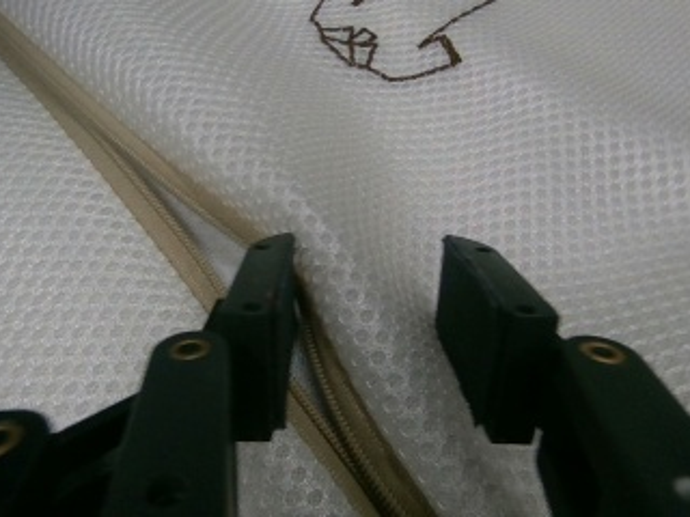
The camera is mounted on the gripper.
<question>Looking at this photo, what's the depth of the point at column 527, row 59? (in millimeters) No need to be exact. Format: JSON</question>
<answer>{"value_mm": 182}</answer>
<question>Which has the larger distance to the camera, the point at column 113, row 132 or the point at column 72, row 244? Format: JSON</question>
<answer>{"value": "point at column 113, row 132"}</answer>
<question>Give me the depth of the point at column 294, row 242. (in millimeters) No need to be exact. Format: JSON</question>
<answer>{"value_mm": 103}</answer>
